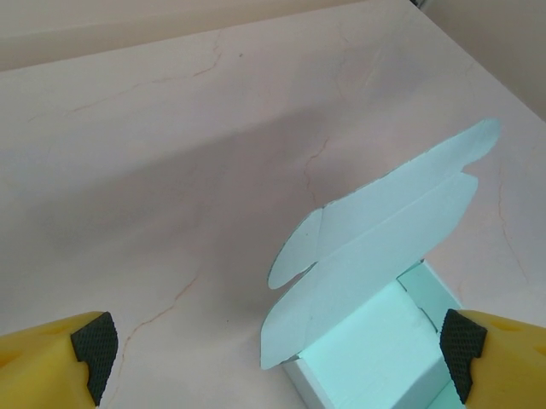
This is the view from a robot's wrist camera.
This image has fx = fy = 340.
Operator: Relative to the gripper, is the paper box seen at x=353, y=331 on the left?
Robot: No.
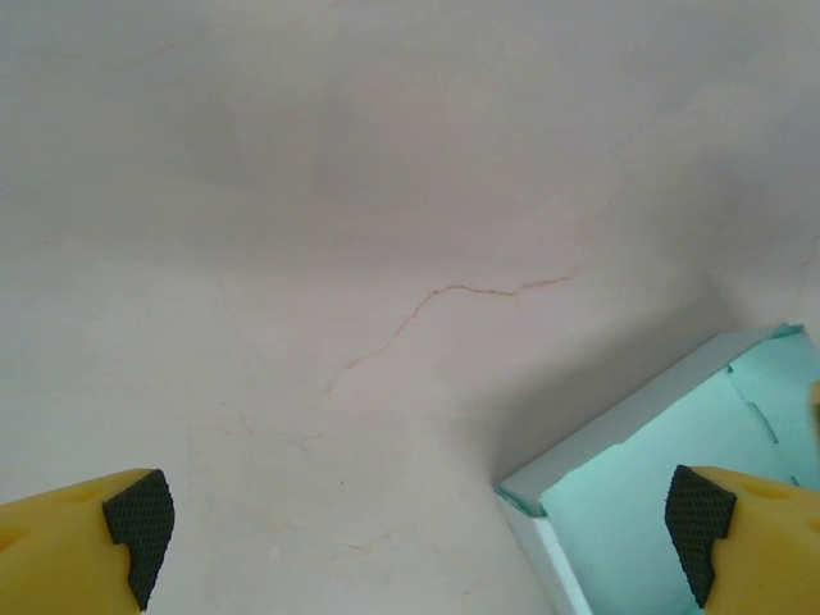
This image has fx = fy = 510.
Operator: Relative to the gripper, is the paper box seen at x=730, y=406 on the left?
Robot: No.
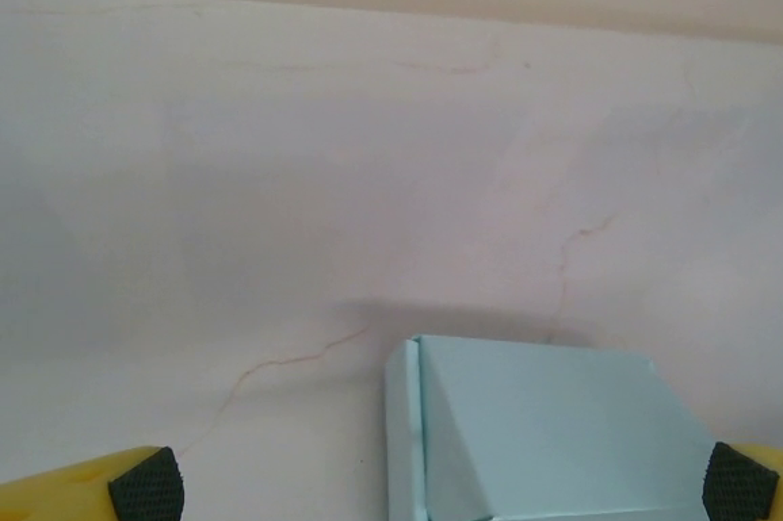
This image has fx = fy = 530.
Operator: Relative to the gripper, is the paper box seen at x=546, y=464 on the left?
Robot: No.
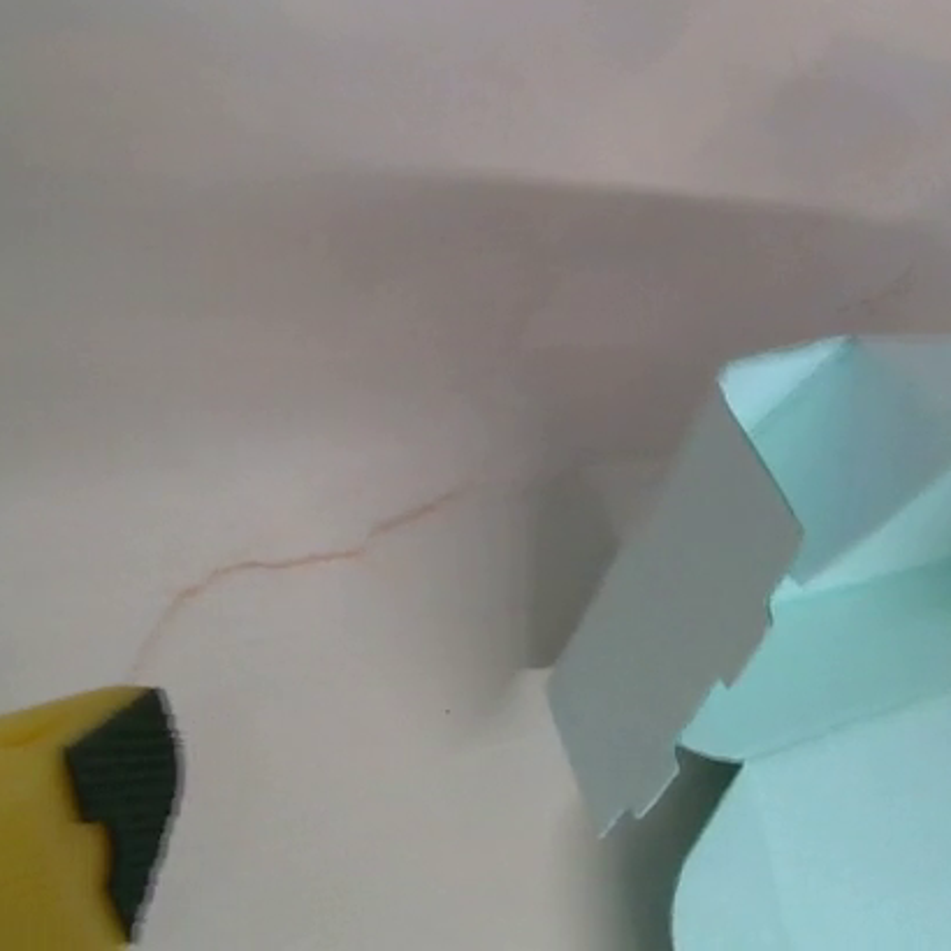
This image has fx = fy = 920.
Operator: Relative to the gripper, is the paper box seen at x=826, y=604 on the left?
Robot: No.
